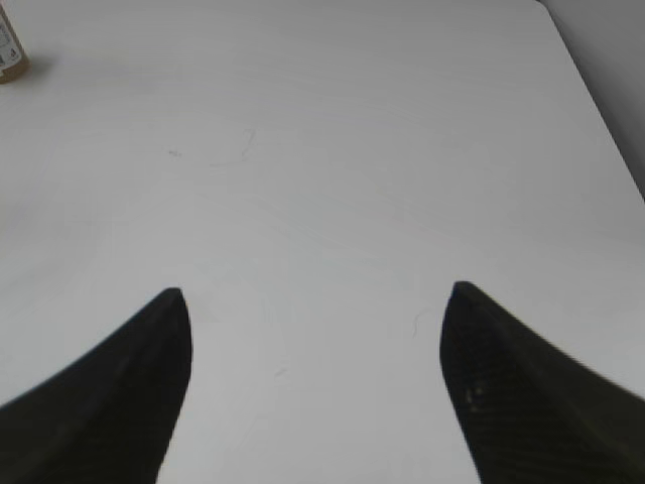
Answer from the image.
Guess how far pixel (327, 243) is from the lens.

Estimated at 38.8 cm.

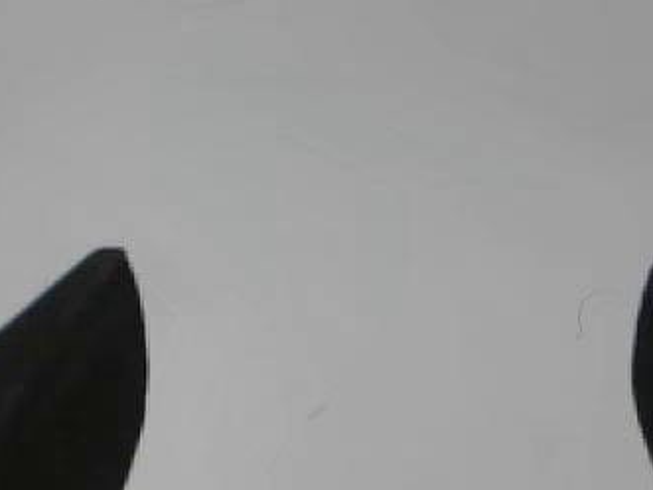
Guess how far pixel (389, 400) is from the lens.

Estimated at 33.8 cm.

